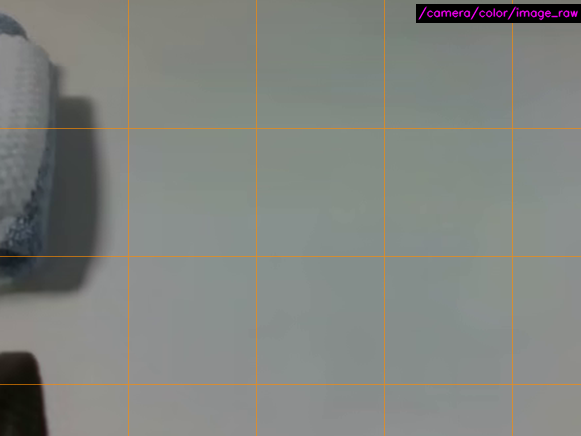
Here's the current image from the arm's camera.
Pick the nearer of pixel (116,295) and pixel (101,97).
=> pixel (116,295)
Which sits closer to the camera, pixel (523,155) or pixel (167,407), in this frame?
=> pixel (167,407)
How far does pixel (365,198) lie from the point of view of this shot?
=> 49.8 cm
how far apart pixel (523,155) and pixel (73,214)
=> 28.7 cm
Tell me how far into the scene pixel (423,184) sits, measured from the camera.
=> 50.5 cm
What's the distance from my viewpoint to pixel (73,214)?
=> 49.0 cm
